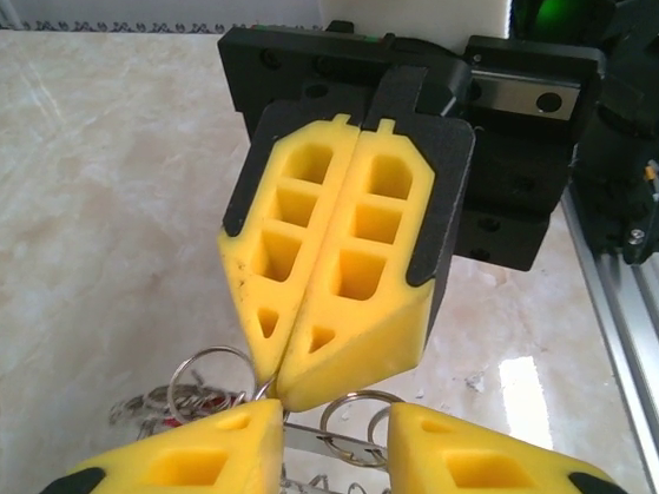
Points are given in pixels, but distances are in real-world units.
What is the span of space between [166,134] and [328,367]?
0.461m

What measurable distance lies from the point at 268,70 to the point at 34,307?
34.5 cm

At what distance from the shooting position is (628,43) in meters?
0.206

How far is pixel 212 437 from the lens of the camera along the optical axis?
0.240 ft

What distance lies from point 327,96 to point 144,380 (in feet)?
0.953

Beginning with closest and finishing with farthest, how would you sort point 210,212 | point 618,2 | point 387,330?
1. point 387,330
2. point 618,2
3. point 210,212

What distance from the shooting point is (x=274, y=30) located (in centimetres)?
12.8

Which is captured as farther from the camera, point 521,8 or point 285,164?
point 521,8

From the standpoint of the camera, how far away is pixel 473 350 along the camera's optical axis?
1.138 feet

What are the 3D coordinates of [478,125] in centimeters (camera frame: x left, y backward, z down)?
(-4.2, -13.2, -3.5)

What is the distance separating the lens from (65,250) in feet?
1.337

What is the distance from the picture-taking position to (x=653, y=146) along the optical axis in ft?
1.264

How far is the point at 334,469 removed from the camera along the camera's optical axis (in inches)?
11.76

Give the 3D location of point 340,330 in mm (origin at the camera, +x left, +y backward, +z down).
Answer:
(-2, -94, 17)

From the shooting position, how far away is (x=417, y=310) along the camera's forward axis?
9.4 centimetres

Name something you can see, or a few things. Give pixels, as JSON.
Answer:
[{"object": "flat silver key blade", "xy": [315, 439]}]

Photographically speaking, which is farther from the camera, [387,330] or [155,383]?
[155,383]

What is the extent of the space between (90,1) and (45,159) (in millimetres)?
332
